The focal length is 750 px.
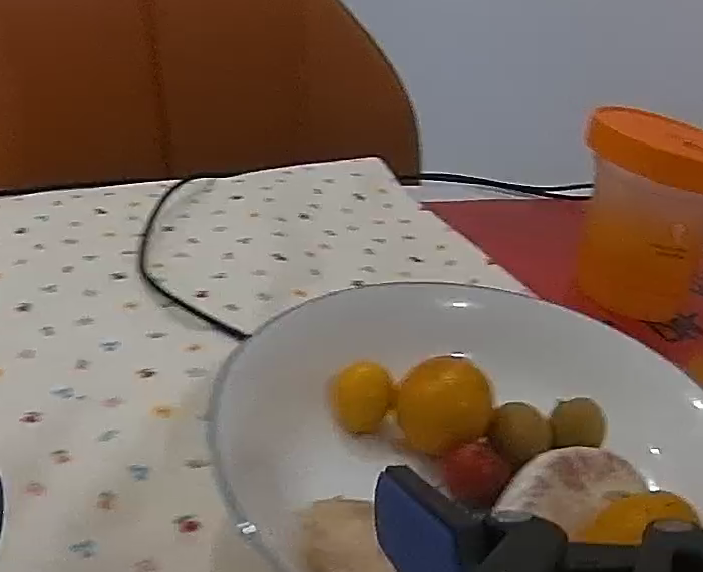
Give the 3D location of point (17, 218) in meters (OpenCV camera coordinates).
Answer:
(-0.198, -0.042, 0.414)

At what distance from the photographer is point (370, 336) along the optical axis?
308 millimetres

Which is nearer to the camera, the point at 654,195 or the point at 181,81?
the point at 654,195

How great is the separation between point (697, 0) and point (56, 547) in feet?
3.026

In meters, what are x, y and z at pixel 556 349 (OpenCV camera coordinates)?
(0.091, 0.027, 0.323)

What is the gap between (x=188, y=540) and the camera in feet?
0.761

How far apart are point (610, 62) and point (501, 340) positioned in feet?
2.611

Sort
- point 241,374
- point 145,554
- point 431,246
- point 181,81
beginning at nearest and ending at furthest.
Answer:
1. point 145,554
2. point 241,374
3. point 431,246
4. point 181,81

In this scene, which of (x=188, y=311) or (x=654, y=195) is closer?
(x=188, y=311)

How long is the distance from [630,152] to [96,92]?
412 mm

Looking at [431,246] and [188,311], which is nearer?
[188,311]

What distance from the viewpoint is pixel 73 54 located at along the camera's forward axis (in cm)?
54.8

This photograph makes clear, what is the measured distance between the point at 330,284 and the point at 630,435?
0.590 ft

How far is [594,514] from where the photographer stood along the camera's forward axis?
24.1 cm

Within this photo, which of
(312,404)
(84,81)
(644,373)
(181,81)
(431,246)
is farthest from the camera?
(181,81)

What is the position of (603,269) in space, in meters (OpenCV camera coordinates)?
(0.152, -0.010, 0.432)

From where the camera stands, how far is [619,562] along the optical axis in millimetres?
93

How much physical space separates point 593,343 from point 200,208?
0.853 feet

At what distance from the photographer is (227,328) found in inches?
13.12

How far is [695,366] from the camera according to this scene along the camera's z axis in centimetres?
39.2

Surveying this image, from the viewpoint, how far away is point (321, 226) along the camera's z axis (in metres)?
0.467

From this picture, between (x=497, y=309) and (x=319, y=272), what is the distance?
118mm

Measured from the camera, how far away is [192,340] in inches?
12.99
